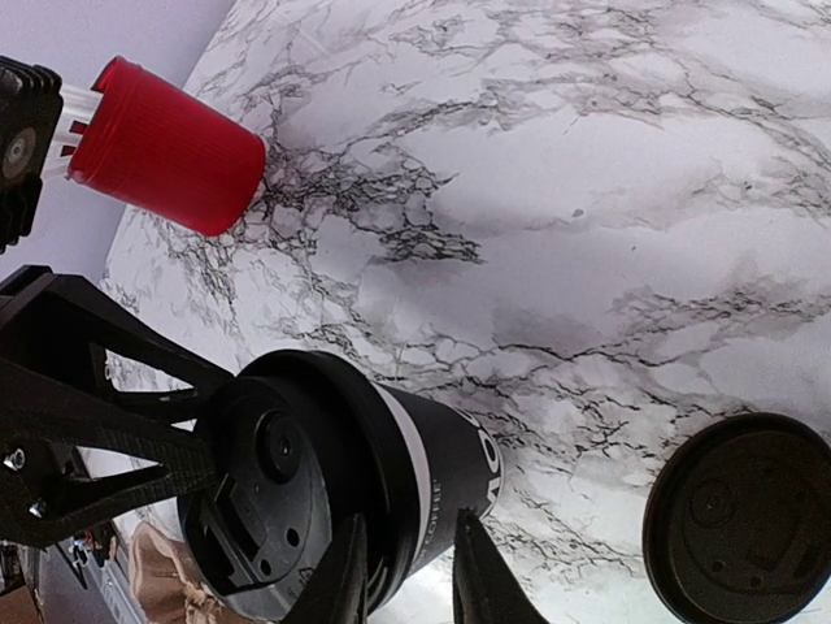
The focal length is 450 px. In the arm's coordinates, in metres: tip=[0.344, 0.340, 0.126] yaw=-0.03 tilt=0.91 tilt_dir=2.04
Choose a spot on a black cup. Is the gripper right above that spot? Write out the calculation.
Black cup: pixel (318, 445)
Going straight down, the gripper lands at: (423, 530)
Gap right in the picture ≈ -0.016 m
Gap up in the picture ≈ 0.021 m
Picture right, in the arm's axes = (cos(yaw), sin(yaw)) = (cos(-0.03), sin(-0.03)) = (1.000, -0.030)
Picture up, in the arm's axes = (-sin(yaw), cos(yaw)) = (0.030, 1.000)
Move = gap right × picture right + gap up × picture up = -0.016 × (1.000, -0.030) + 0.021 × (0.030, 1.000) = (-0.015, 0.021) m
Target = tip + move = (0.344, 0.340) + (-0.015, 0.021) = (0.329, 0.361) m
Distance to move = √((-0.015)² + 0.021²) = 0.026 m
Lined up (within 0.02 m)? 0.026 ≥ 0.02, so no
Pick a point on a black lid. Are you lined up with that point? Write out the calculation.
Black lid: pixel (736, 523)
Going straight down, the gripper lands at: (423, 530)
Gap right in the picture ≈ 0.084 m
Gap up in the picture ≈ -0.019 m
Picture right, in the arm's axes = (cos(yaw), sin(yaw)) = (cos(-0.03), sin(-0.03)) = (1.000, -0.030)
Picture up, in the arm's axes = (-sin(yaw), cos(yaw)) = (0.030, 1.000)
Move = gap right × picture right + gap up × picture up = 0.084 × (1.000, -0.030) + (-0.019) × (0.030, 1.000) = (0.083, -0.022) m
Target = tip + move = (0.344, 0.340) + (0.083, -0.022) = (0.427, 0.318) m
Distance to move = √(0.083² + (-0.022)²) = 0.086 m
Lined up (within 0.02 m)? 0.086 ≥ 0.02, so no
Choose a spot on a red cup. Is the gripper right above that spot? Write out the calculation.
Red cup: pixel (157, 150)
Going straight down, the gripper lands at: (423, 530)
Gap right in the picture ≈ -0.223 m
Gap up in the picture ≈ 0.219 m
Picture right, in the arm's axes = (cos(yaw), sin(yaw)) = (cos(-0.03), sin(-0.03)) = (1.000, -0.030)
Picture up, in the arm's axes = (-sin(yaw), cos(yaw)) = (0.030, 1.000)
Move = gap right × picture right + gap up × picture up = -0.223 × (1.000, -0.030) + 0.219 × (0.030, 1.000) = (-0.216, 0.226) m
Target = tip + move = (0.344, 0.340) + (-0.216, 0.226) = (0.128, 0.566) m
Distance to move = √((-0.216)² + 0.226²) = 0.313 m
Lined up (within 0.02 m)? 0.313 ≥ 0.02, so no
